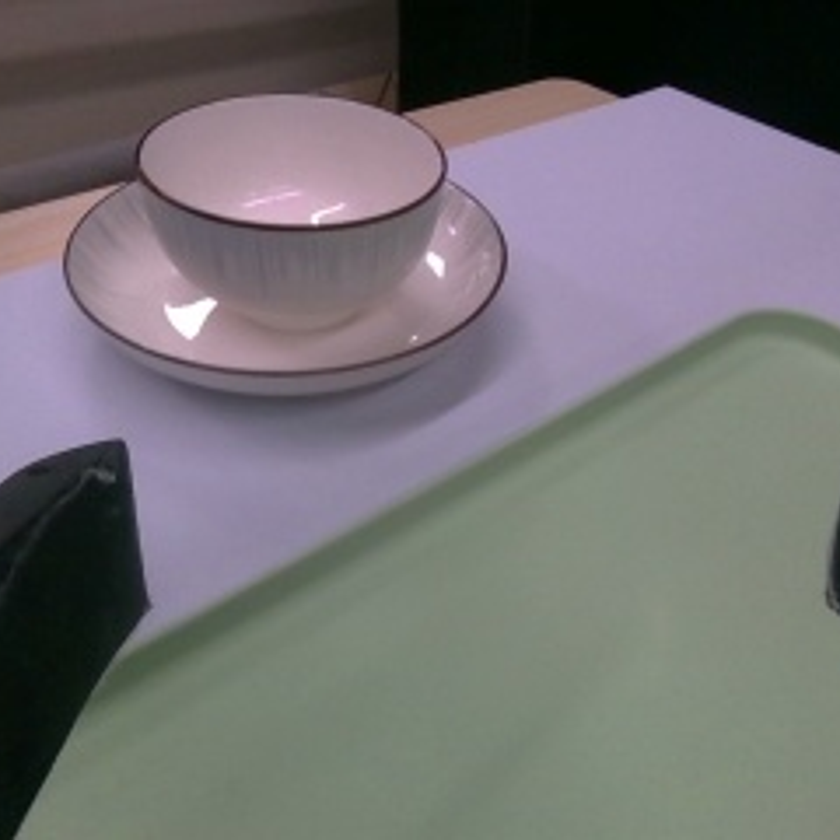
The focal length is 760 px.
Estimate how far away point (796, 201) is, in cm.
43.7
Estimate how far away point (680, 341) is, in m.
0.307
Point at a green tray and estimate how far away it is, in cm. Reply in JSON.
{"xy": [558, 659], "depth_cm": 21.3}
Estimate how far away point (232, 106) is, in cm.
31.8
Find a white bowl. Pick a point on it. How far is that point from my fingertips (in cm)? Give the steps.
Where the fingertips would meet: pixel (471, 470), depth ≈ 11.4 cm
White bowl: pixel (288, 180), depth ≈ 32.8 cm
Ahead = object depth - fingertip depth = 32.8 - 11.4 = 21.4 cm
Right of the fingertips ≈ -6.0 cm
Down from the fingertips ≈ -11.1 cm
Total distance = sqrt(ahead^2 + right^2 + down^2) = sqrt(21.4^2 + (-6.0)^2 + (-11.1)^2) = 24.8 cm
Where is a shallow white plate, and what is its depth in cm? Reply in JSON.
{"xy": [141, 302], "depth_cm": 31.9}
